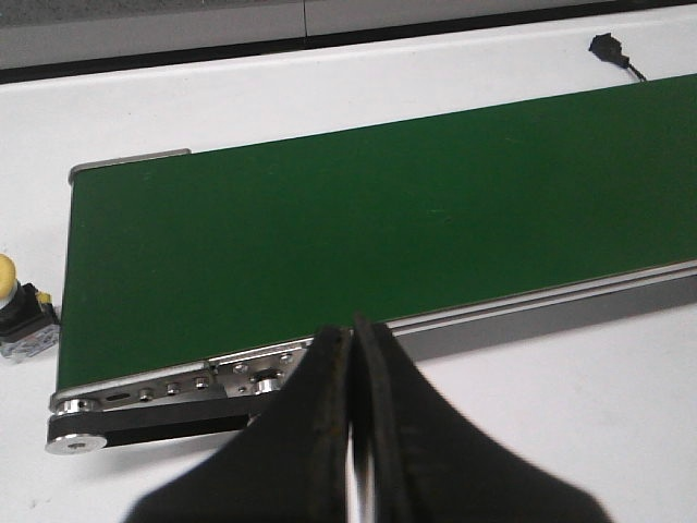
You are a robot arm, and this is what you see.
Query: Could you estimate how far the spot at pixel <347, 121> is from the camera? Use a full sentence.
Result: The spot at pixel <347, 121> has a depth from the camera of 19.0 inches.
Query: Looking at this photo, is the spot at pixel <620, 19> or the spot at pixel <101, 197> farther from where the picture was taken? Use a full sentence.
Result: Given the spot at pixel <620, 19> and the spot at pixel <101, 197>, the farther one from the lens is the spot at pixel <620, 19>.
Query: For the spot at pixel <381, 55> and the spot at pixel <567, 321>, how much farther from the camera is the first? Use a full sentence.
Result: The spot at pixel <381, 55> is farther from the camera than the spot at pixel <567, 321> by 6.5 inches.
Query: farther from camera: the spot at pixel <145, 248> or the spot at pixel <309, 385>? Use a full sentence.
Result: Ranking the spot at pixel <145, 248> and the spot at pixel <309, 385> by depth, the farther comes out as the spot at pixel <145, 248>.
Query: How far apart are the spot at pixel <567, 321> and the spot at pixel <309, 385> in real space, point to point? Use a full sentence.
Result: A straight line from the spot at pixel <567, 321> to the spot at pixel <309, 385> would be 12.8 inches long.
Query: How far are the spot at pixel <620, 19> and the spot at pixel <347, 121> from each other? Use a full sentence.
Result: From the spot at pixel <620, 19> to the spot at pixel <347, 121> it is 12.9 inches.
